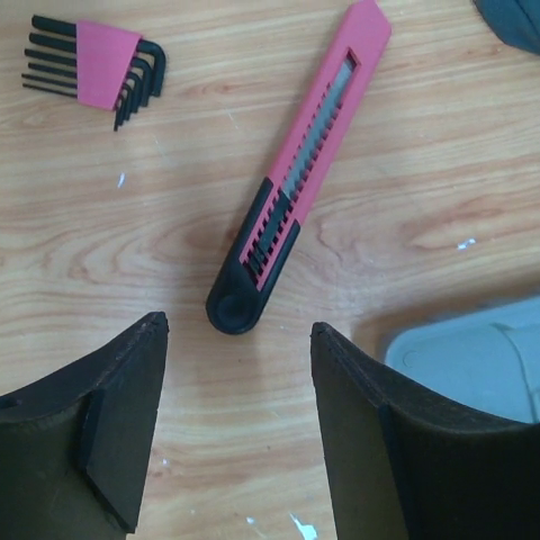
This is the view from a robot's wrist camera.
Euclidean distance, fingertips → the pink utility knife near x=249, y=275? Give it in centimeters.
4.5 cm

